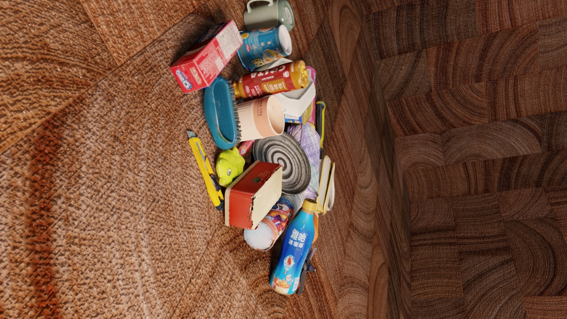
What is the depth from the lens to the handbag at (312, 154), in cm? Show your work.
Edges: (296, 124), (315, 198)
Physical size parallel to the image plane: about 21.1 cm
Size in the image = sqrt((315 - 296)^2 + (198 - 124)^2) = 76 px
Focal length: about 410 px
Distance = focal length * physical size / size in the image = 410 * 21.1 / 76 = 113.8 cm
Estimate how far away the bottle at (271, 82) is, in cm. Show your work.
Edges: (234, 89), (309, 72)
Physical size parallel to the image plane: about 16.1 cm
Size in the image = sqrt((309 - 234)^2 + (89 - 72)^2) = 77 px
Distance = focal length * physical size / size in the image = 410 * 16.1 / 77 = 85.7 cm
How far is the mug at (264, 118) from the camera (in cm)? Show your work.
Edges: (239, 123), (284, 114)
Physical size parallel to the image plane: about 9.7 cm
Size in the image = sqrt((284 - 239)^2 + (123 - 114)^2) = 46 px
Distance = focal length * physical size / size in the image = 410 * 9.7 / 46 = 86.5 cm
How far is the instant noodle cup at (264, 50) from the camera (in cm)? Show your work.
Edges: (237, 52), (291, 43)
Physical size parallel to the image plane: about 13.1 cm
Size in the image = sqrt((291 - 237)^2 + (52 - 43)^2) = 55 px
Distance = focal length * physical size / size in the image = 410 * 13.1 / 55 = 97.7 cm
